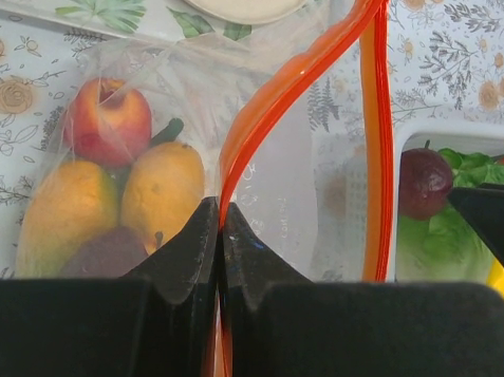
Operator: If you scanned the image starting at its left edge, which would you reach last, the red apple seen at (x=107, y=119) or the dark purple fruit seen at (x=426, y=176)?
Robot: the dark purple fruit
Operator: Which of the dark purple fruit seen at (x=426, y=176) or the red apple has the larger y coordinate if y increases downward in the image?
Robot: the dark purple fruit
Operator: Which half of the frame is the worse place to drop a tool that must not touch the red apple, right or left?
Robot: left
